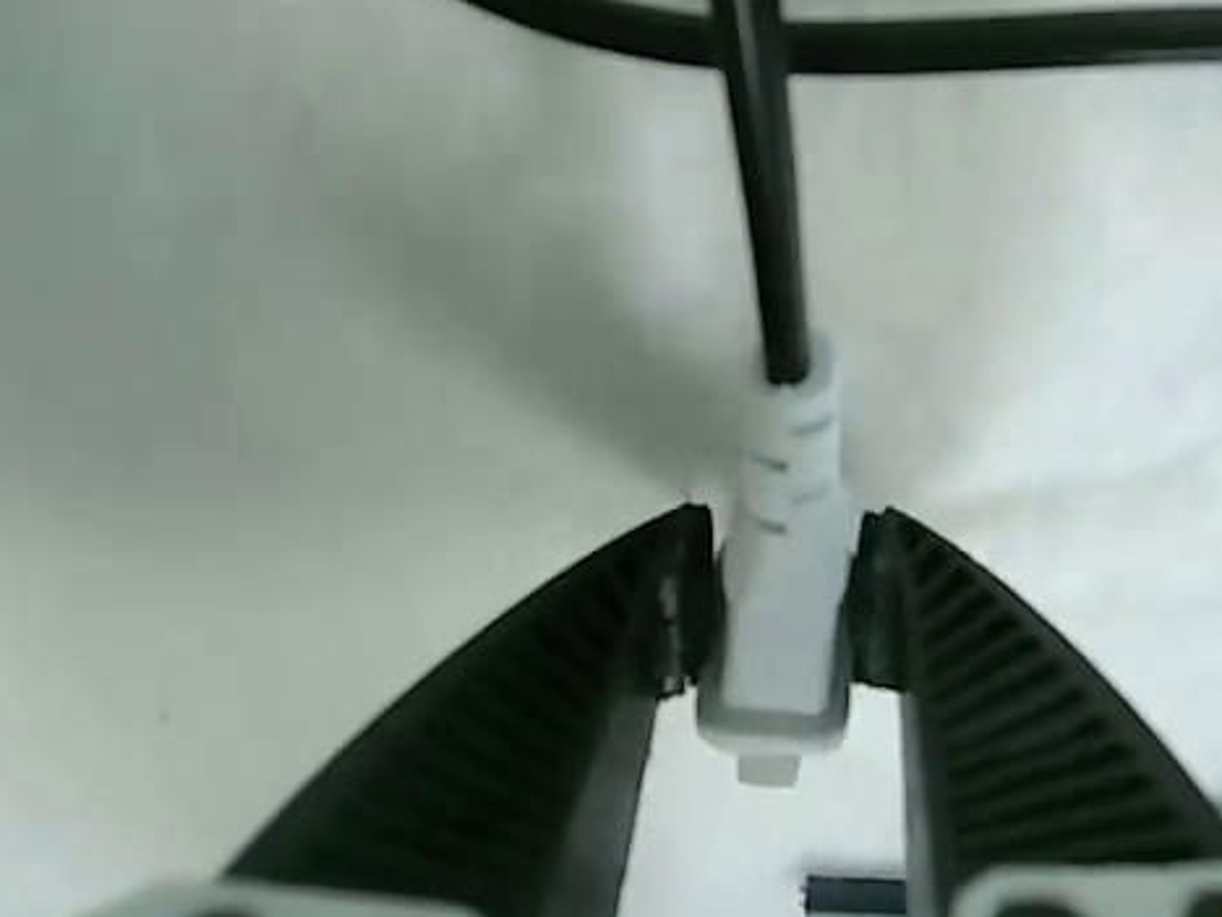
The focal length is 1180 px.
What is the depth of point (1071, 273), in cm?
11.1
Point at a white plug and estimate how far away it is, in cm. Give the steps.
Position in the image: (776, 680)
Edge pixels: (721, 559), (849, 565)
Apparent size = √((849 − 721)² + (565 − 559)²) = 128 px
Real size ≈ 1.3 cm
Depth = focal length × real size ÷ apparent size = 1180 × 1.3 ÷ 128 = 12.0 cm
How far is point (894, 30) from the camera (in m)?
0.10
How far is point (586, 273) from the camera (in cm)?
11.4
